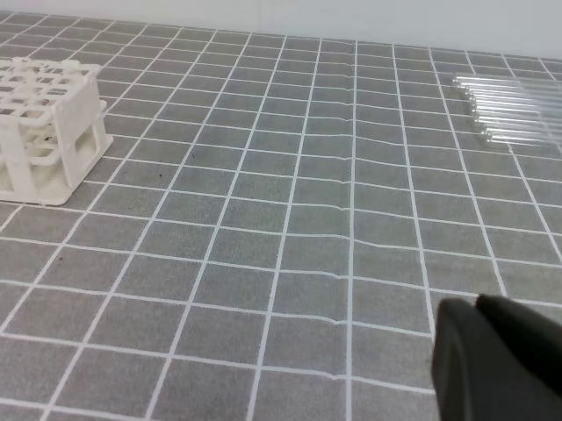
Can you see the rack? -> Yes
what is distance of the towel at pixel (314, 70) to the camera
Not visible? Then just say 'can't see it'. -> can't see it
